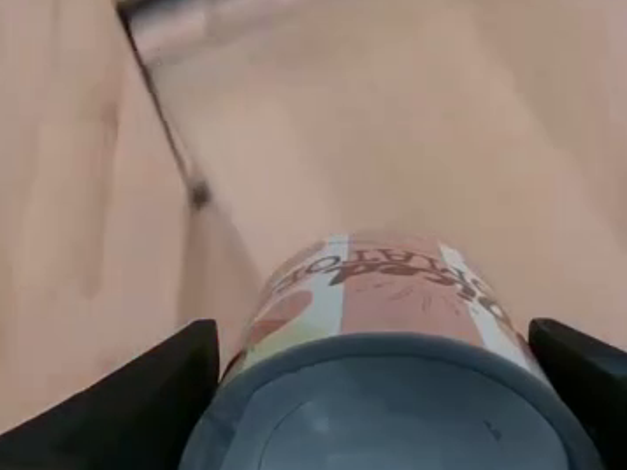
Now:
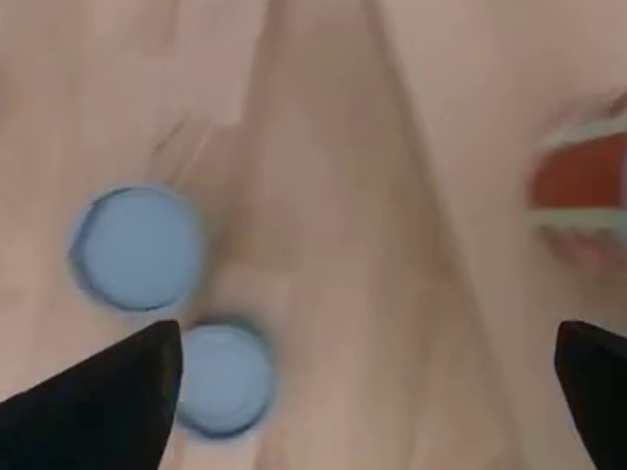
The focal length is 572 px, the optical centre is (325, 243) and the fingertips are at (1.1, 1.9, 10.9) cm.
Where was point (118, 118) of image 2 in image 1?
[47, 370]
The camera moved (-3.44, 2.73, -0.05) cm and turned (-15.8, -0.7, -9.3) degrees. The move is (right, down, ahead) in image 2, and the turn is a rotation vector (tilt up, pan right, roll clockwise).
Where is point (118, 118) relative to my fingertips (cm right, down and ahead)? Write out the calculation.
Match in image 1: (47, 370)
Lens distortion: small
With the camera's turn undone = (47, 370) rotated by (15.8, 0.7, 9.3) degrees = (55, 166)
Shift in x = 55 − 118 = -63 px
Pixels from centre = 55 − 325 = -270 px
Depth = (focal length × move right − pixels from centre × move ahead) ÷ shift = (572 × (-3.44) − (-270) × (-0.05)) ÷ (-63) = (-1967.68 − 13.5) ÷ (-63) = -1981.18 ÷ (-63) = 31.4 cm
Right of the camera = (x − centre x) × depth ÷ focal length = (118 − 325) × 31.4 ÷ 572 = -11.4 cm
Down from the camera = (y − centre y) × depth ÷ focal length = (118 − 243) × 31.4 ÷ 572 = -6.9 cm
Offset = (right, down, depth) − fingertips = (-11.4, -6.9, 31.4) − (1.1, 1.9, 10.9) = (-12.5, -8.8, 20.5) cm
Is that point where the fingertips would close? no
